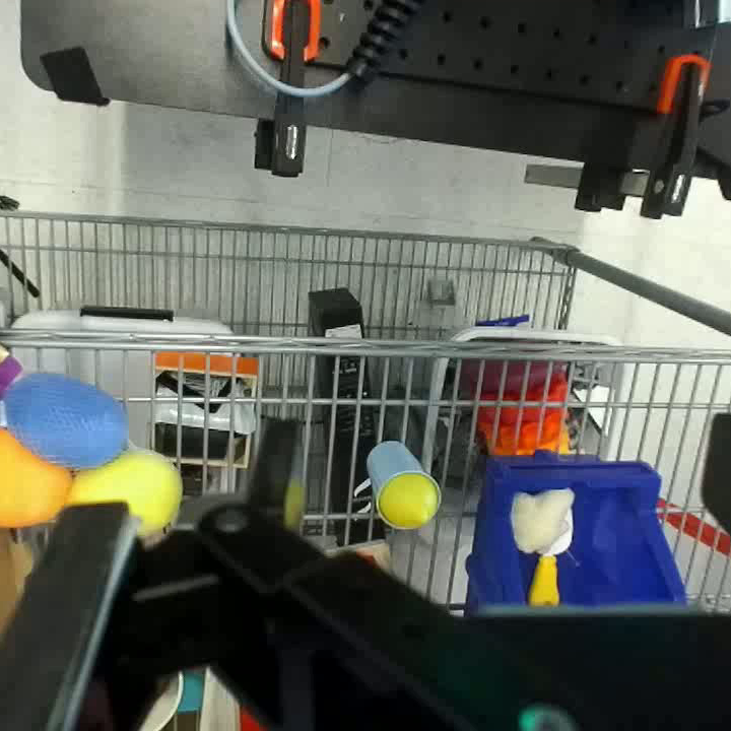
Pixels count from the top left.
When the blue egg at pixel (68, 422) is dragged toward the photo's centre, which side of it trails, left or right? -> left
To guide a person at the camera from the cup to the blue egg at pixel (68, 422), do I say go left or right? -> left
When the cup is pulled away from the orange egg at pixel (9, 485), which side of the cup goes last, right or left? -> left
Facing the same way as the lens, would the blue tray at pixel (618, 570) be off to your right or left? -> right
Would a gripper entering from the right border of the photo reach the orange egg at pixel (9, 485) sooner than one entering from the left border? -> no
